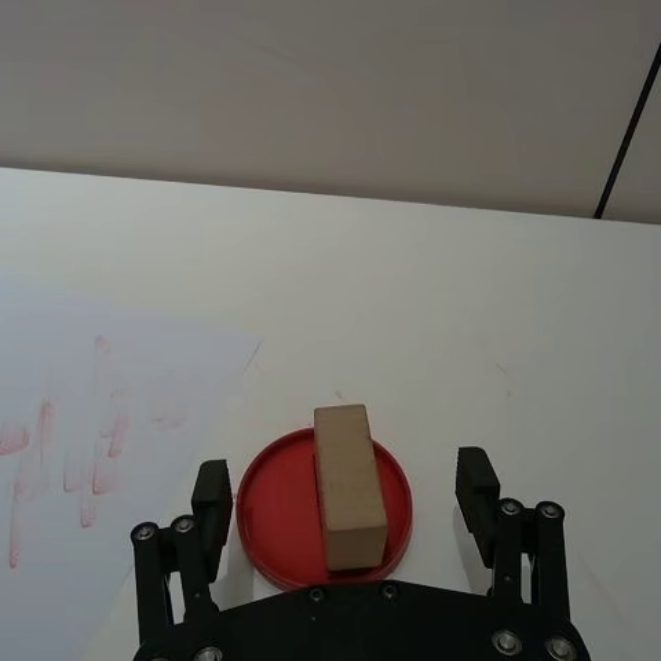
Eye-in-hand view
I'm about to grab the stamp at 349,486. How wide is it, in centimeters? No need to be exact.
2
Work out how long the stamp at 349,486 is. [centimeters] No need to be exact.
6
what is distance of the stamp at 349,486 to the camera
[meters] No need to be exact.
0.18
